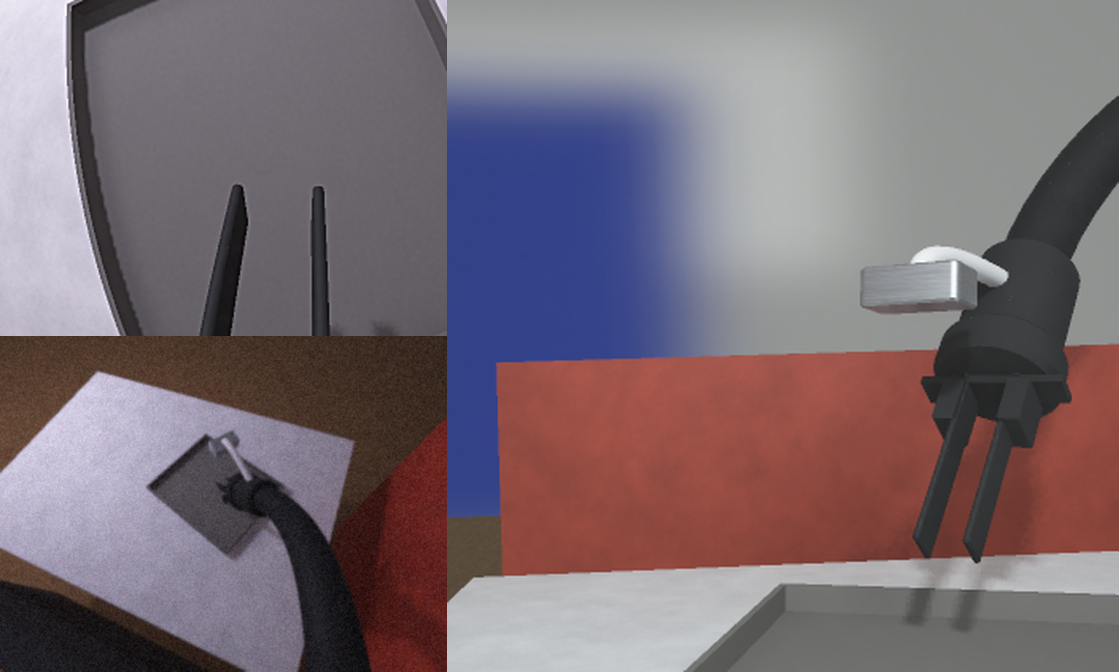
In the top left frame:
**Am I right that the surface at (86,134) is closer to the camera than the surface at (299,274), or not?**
no

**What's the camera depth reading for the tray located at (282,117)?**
The camera is 205 mm from the tray located at (282,117).

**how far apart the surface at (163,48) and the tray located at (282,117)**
That's roughly 100 mm.

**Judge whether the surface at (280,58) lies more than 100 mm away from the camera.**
yes

